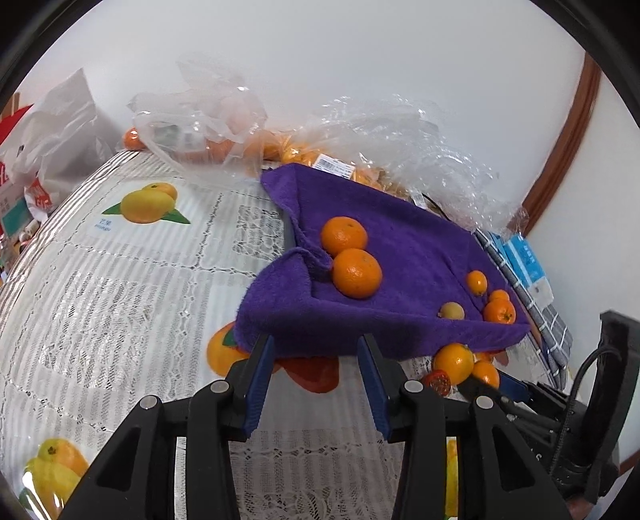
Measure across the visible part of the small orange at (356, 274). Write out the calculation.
Actual size: about 3.8 cm
Endpoints: (353, 298), (360, 249)
Size in the image = sqrt((360 - 353)^2 + (298 - 249)^2) = 49 px
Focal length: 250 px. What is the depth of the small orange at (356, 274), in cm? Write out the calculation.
Depth = focal length * actual size / size in the image = 250 * 3.8 / 49 = 19.4 cm
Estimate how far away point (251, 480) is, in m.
0.085
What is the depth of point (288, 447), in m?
0.105
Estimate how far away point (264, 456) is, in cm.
9.7
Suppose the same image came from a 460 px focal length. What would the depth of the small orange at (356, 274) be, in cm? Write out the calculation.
Depth = focal length * actual size / size in the image = 460 * 3.8 / 49 = 35.7 cm
